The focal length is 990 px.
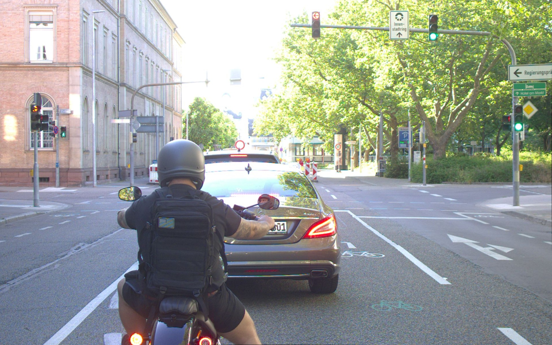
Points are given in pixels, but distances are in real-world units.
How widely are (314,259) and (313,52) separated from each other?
66.2 m

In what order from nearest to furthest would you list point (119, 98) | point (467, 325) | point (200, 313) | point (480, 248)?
1. point (200, 313)
2. point (467, 325)
3. point (480, 248)
4. point (119, 98)

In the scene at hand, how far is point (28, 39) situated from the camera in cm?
4831

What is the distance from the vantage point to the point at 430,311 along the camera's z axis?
9709mm

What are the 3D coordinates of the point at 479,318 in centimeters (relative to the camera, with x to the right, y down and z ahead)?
(196, 142, 940)

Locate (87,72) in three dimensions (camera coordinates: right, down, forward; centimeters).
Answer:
(-913, -471, 4827)

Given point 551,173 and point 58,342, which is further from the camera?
point 551,173

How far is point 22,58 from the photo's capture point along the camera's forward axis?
4833 cm

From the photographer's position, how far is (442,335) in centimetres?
849

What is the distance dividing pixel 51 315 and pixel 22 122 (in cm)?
4028

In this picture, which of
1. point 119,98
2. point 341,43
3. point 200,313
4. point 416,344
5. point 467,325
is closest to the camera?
point 200,313

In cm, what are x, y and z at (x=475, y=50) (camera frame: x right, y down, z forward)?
(1166, -682, 5719)

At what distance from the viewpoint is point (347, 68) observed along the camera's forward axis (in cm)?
7083

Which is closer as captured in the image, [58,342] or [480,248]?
[58,342]

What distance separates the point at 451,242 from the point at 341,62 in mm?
53514

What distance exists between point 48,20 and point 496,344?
43.2 meters

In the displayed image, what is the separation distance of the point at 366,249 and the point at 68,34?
35.2 metres

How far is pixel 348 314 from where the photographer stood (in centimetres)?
961

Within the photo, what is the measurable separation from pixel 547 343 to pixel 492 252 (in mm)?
7820

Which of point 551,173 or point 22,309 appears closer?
point 22,309

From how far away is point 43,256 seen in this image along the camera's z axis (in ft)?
50.6

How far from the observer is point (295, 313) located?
9.54m

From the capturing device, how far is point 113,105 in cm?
5550
